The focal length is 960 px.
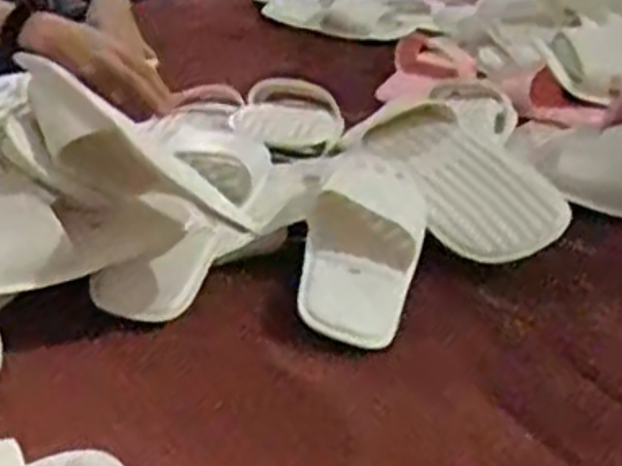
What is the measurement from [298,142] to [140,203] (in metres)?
0.240

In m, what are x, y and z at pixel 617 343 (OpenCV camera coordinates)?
(0.234, 0.084, 0.720)

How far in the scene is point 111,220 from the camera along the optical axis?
730 mm

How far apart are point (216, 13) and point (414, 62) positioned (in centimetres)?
42.4

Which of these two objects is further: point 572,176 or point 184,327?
point 572,176

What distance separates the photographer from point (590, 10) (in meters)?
1.386

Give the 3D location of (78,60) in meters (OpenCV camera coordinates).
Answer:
(-0.236, -0.175, 0.995)

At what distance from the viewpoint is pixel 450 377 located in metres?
0.685

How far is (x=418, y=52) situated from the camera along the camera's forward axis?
1.329m

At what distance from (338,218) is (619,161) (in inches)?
14.00

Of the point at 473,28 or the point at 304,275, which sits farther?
the point at 473,28

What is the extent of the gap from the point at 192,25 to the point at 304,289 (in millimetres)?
946

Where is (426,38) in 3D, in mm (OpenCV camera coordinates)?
(162, -273, 1344)

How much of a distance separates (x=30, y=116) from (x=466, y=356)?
0.367 meters

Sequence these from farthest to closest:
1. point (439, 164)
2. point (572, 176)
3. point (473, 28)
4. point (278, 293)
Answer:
point (473, 28) → point (572, 176) → point (439, 164) → point (278, 293)

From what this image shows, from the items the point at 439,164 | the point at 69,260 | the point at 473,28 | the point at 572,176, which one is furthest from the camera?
the point at 473,28

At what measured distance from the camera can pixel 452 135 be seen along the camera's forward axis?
0.916 metres

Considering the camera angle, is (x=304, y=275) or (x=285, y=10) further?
(x=285, y=10)

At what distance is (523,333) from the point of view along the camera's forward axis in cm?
72.5

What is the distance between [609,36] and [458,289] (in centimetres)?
62.4

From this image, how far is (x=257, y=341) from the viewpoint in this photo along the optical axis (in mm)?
703

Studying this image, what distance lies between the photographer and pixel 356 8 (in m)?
1.491

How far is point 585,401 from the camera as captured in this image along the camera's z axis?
2.198ft
